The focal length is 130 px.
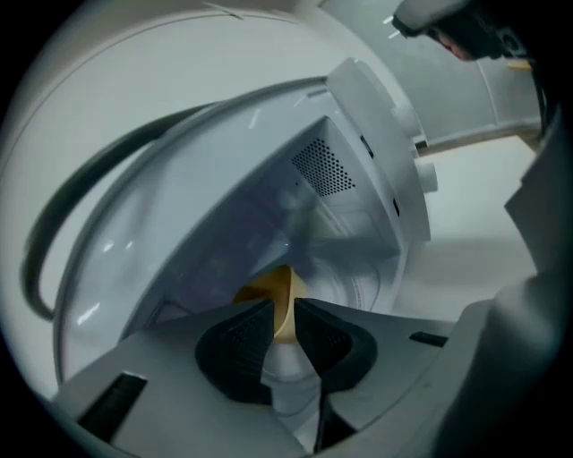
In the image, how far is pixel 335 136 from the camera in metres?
0.093

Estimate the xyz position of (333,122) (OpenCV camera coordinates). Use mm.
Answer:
(37, -84, 88)

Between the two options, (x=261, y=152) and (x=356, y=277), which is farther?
(x=356, y=277)

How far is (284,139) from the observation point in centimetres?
7.2

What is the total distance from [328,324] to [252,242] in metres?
0.242

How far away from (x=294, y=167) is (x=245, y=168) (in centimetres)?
9.4

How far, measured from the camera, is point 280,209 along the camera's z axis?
0.234 meters

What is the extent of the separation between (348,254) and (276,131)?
0.183m

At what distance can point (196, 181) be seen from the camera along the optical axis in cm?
4.9

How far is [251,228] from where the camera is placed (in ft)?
0.924

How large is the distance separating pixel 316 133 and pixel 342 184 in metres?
0.053

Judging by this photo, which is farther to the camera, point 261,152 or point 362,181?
point 362,181

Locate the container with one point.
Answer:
(278, 296)

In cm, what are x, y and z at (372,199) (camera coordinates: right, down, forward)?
(8.1, -2.8, 11.4)

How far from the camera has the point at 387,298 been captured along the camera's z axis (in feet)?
0.404

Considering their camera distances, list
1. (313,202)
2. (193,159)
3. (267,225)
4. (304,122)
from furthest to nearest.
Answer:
(267,225)
(313,202)
(304,122)
(193,159)

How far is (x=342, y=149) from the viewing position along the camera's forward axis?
9.8 centimetres

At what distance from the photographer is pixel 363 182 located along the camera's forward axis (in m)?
0.109
